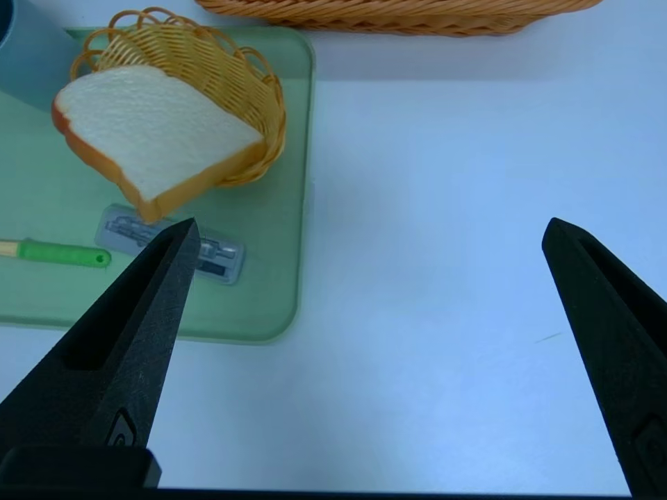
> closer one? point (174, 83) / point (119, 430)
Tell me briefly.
Pretty sure it's point (119, 430).
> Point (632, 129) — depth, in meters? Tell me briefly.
Approximately 0.361 metres.
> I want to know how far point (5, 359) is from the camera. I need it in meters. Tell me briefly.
It's about 0.385 metres away.
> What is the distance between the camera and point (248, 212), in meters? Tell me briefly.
Point (248, 212) sits about 0.379 metres away.
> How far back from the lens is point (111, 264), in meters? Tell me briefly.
I'd say 0.385 metres.
